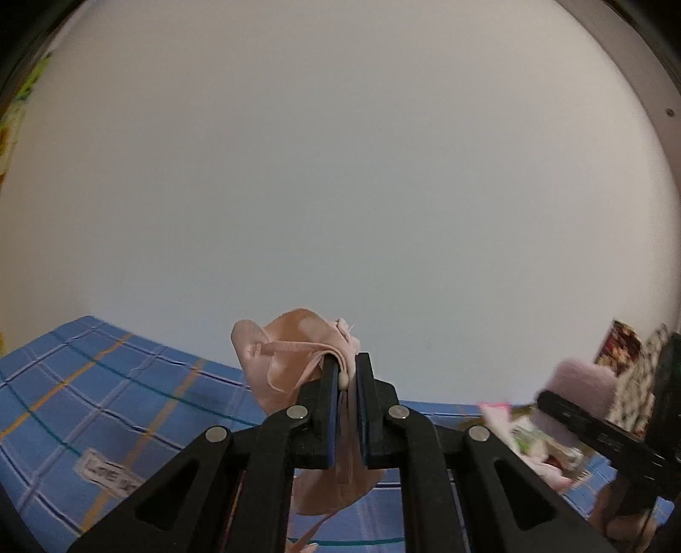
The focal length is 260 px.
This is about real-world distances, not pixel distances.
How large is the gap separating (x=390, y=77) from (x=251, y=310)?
433 millimetres

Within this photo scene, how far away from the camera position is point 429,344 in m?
0.433

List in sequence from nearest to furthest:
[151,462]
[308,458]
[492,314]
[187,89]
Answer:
[308,458] → [151,462] → [187,89] → [492,314]

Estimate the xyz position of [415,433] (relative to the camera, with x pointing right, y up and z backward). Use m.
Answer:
(0.022, -0.043, -0.066)

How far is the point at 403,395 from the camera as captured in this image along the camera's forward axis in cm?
45.2

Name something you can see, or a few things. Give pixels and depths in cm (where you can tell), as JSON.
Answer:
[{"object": "blue plaid cloth", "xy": [107, 383]}, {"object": "pink ballet slipper", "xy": [294, 362], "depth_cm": 12.5}]

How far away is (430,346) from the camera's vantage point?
1.426 feet

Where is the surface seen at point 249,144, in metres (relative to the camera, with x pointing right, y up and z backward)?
(-0.137, 0.215, -0.339)

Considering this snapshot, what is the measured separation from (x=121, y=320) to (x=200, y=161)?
0.331 metres

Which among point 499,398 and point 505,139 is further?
point 499,398

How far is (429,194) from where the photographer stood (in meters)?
0.382

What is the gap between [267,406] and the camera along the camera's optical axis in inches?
4.65

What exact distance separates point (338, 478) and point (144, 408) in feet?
0.957

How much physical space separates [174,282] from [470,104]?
587 millimetres

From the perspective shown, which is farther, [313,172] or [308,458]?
[313,172]

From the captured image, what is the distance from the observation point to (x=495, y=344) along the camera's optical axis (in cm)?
45.8

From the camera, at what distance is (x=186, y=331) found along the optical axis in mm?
388

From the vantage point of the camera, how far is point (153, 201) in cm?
34.3
